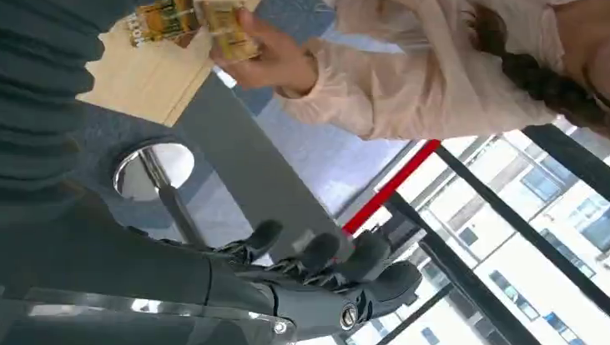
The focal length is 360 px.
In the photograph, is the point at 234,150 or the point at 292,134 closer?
the point at 234,150

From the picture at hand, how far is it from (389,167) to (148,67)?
9.207ft

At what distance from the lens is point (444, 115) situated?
23.79 inches

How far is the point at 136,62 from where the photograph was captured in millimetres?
455

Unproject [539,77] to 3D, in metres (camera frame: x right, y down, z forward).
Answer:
(0.361, -0.147, 0.537)

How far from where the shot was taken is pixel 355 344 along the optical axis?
10.106 feet

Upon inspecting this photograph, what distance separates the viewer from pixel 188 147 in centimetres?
159.4

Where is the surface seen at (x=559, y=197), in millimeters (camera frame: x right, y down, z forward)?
(1818, 181, 2465)

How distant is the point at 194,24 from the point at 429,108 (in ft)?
1.253

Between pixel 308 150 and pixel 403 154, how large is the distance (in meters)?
1.194

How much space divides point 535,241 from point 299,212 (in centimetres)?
223.4

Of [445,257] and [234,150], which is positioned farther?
[445,257]

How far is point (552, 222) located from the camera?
8.098 ft

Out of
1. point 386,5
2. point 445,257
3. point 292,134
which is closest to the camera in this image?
point 386,5

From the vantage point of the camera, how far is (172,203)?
1.457m

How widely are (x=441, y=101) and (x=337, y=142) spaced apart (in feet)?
5.666

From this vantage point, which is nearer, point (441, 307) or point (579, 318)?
point (579, 318)

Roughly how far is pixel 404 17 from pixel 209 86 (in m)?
0.751

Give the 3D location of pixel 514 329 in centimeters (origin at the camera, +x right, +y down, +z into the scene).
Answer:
(141.7, 106.5, 232.8)

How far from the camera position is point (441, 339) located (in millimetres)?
2747

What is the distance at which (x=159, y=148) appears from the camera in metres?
1.489

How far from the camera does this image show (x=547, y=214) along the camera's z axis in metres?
2.494

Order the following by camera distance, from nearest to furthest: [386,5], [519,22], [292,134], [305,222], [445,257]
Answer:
[519,22] → [386,5] → [305,222] → [292,134] → [445,257]
